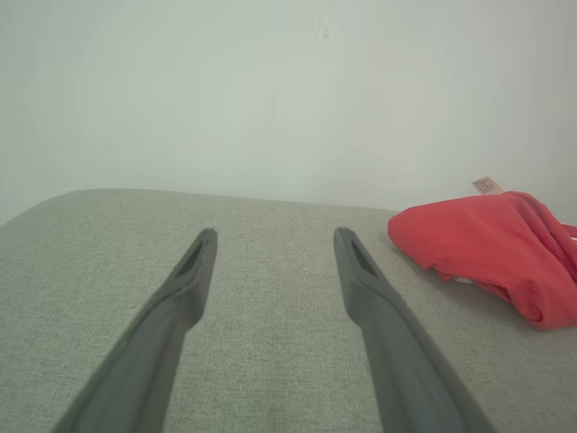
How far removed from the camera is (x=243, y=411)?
173 mm

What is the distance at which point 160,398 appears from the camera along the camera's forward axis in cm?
6.0

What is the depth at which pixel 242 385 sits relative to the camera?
0.186 metres

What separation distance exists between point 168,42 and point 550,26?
2.234 ft

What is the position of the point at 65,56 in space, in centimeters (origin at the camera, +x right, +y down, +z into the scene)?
(-40.5, -29.2, 50.1)

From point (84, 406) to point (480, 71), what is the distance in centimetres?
70.3

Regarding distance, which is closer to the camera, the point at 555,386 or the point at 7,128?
the point at 555,386

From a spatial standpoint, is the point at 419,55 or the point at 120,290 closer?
the point at 120,290

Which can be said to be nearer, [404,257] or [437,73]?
[404,257]

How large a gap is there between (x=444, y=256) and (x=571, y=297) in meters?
0.096

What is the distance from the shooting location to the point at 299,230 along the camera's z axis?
36.3 cm

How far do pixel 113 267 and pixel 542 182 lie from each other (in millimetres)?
826

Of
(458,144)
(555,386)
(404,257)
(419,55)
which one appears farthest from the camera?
(458,144)

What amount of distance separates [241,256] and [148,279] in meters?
0.092

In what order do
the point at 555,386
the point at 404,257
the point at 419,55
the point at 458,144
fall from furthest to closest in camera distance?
the point at 458,144 → the point at 419,55 → the point at 404,257 → the point at 555,386

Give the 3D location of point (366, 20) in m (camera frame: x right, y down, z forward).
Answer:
(0.133, -0.335, 0.508)

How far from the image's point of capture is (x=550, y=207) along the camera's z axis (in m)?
0.671

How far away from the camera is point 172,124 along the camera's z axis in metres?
0.560

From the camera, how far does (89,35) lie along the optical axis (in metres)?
0.490

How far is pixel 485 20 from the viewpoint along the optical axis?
515 mm

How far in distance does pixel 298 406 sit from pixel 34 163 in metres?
0.710

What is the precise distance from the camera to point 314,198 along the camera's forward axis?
638 millimetres

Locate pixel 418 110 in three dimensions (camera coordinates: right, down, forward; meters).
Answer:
(0.248, -0.204, 0.573)
